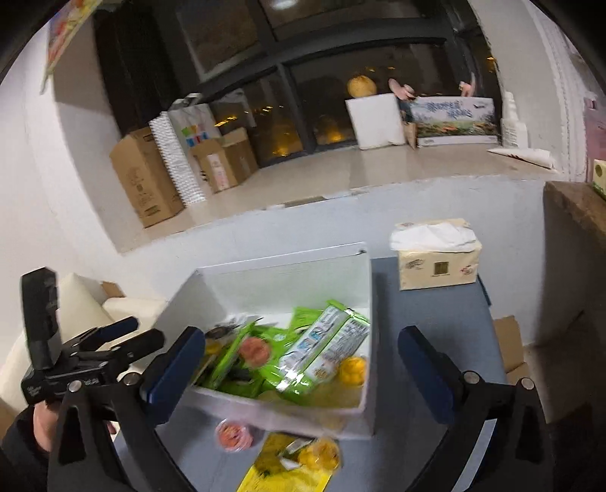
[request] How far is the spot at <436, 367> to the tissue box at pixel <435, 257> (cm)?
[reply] My estimate is 26.5 cm.
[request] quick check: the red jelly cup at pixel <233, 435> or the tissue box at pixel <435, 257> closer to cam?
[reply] It looks like the red jelly cup is nearer.
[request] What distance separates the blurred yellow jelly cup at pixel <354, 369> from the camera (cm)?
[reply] The camera is 24.8 cm from the blurred yellow jelly cup at pixel <354, 369>.
